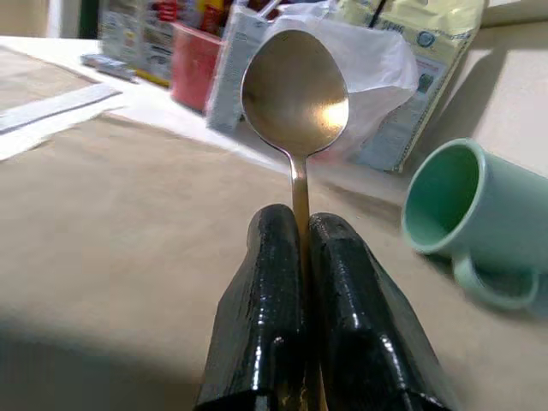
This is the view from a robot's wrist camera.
**Is distance camera to pixel (452, 284) smaller than 10 cm? True or false?**
False

**Depth estimate for pixel (116, 183), please.**
19 cm

**What distance separates the metal spoon near (295, 90) from the camera?**
13 cm

**Of pixel (461, 150) and pixel (157, 76), which sits deeper in the scene?**
Pixel (157, 76)

**camera to pixel (122, 15) distance pls**
46 cm

**Compute the depth of pixel (115, 317) in camera coordinates.**
11 cm

